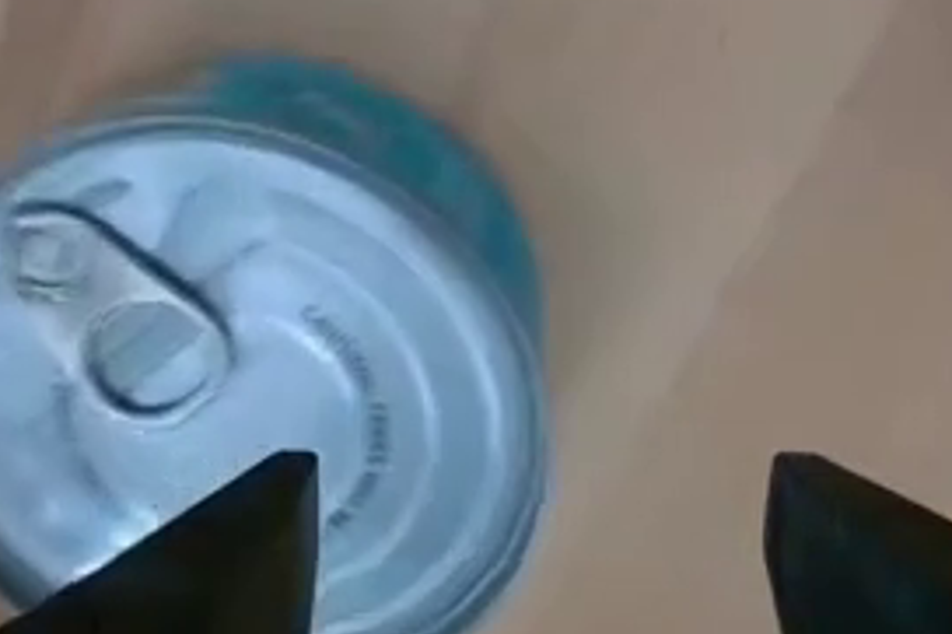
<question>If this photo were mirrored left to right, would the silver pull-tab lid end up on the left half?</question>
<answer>no</answer>
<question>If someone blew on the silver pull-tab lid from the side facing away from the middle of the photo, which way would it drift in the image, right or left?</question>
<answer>right</answer>
